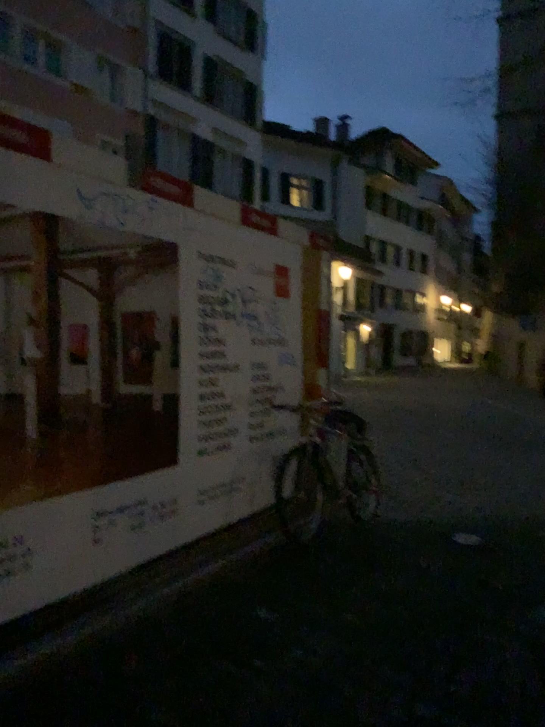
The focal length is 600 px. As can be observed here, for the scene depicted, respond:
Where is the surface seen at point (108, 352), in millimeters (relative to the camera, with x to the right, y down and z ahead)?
(-817, -17, 3006)

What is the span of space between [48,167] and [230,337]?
163 centimetres

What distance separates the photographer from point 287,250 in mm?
4477

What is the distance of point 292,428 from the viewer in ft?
15.2

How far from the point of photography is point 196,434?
3676 mm

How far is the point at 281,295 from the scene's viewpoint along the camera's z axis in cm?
445

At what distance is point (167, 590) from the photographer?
3.17 meters

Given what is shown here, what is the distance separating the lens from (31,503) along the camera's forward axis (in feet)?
8.63

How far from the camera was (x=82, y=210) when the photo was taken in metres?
2.86

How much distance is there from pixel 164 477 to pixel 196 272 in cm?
123

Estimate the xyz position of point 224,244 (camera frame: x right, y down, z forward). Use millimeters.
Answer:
(-303, -716, 3869)

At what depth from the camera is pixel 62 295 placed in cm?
279

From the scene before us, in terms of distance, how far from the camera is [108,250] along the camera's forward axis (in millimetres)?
3055

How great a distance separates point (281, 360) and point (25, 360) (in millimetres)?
2221

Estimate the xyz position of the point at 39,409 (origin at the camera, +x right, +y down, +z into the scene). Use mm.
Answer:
(-1023, 236, 2656)

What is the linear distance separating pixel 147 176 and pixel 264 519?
2498 millimetres
